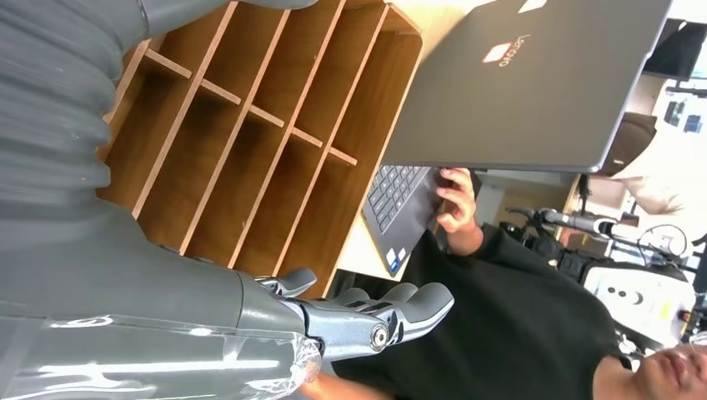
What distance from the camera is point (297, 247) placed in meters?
0.216

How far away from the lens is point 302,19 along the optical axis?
203mm

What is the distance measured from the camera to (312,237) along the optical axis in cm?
21.5

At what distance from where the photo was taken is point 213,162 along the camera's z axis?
17.4cm

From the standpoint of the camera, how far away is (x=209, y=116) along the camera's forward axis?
0.185 metres
